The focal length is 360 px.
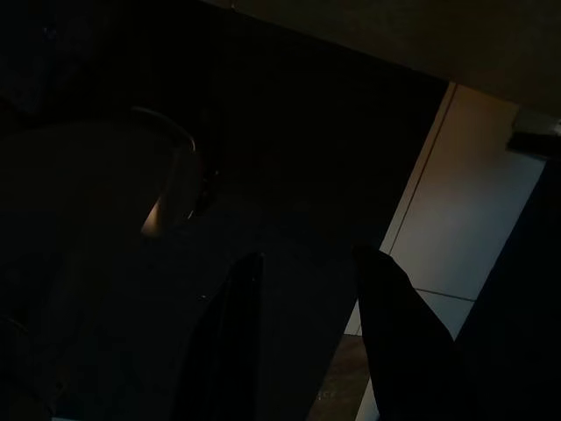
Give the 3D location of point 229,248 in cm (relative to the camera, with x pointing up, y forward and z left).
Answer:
(-8.7, 70.4, 10.1)

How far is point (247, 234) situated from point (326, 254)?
0.550 ft

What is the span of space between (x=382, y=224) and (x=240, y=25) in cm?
45.0

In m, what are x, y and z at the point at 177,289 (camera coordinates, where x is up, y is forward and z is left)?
(-0.175, 0.728, 0.210)

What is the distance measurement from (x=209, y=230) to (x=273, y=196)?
0.140 metres

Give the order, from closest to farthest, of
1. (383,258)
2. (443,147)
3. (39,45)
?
(383,258)
(39,45)
(443,147)

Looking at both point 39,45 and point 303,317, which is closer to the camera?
point 39,45

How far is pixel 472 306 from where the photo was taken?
830 mm

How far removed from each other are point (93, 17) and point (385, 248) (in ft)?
2.181

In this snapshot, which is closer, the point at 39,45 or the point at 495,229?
the point at 39,45

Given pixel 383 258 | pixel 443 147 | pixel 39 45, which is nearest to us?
pixel 383 258

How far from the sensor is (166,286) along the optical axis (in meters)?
0.724

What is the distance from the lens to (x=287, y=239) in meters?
0.706

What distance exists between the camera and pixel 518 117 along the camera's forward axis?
66.7 cm

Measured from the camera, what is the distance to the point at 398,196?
2.314 feet

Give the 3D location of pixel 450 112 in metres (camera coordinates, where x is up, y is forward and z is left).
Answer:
(0.172, 0.662, -0.319)

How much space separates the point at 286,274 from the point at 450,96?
1.516 ft

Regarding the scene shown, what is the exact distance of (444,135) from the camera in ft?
2.221

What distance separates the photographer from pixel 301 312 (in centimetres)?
77.0

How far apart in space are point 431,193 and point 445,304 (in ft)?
0.940

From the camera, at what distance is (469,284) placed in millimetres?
806

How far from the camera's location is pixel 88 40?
55.8cm
